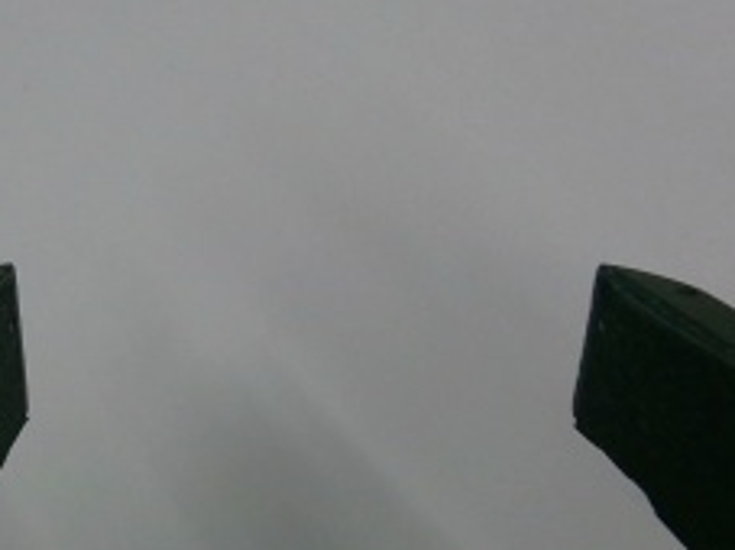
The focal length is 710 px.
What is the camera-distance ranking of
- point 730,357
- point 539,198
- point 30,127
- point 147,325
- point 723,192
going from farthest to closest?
point 723,192 → point 539,198 → point 30,127 → point 147,325 → point 730,357

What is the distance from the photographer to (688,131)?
0.775 ft

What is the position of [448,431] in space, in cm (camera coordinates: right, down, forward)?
(1.6, 3.3, 15.6)

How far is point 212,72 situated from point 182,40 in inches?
0.65

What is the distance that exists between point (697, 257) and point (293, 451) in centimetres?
12.6

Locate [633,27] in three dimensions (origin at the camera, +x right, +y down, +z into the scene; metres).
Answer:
(0.091, -0.087, 0.263)

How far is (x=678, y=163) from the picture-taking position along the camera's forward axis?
0.742 ft

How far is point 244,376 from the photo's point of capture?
149 mm

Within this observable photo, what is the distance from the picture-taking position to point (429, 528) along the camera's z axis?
0.469 ft

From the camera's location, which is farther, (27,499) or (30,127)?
(30,127)

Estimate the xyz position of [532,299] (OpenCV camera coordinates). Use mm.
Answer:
(39, 6, 182)

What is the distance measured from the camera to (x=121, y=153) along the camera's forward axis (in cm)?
17.3

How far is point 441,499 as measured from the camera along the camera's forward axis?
0.481 ft

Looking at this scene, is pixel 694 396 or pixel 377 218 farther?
pixel 377 218

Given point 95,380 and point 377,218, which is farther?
point 377,218

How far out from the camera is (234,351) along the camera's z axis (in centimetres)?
15.2

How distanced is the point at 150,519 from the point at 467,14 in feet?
0.631

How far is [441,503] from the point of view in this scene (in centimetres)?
14.6

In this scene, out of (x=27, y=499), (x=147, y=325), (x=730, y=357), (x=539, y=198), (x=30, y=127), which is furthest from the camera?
(x=539, y=198)

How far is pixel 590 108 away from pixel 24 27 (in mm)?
174

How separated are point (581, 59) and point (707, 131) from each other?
0.044 m

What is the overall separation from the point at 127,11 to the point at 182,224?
84 mm

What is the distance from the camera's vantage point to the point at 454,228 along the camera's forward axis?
189 mm
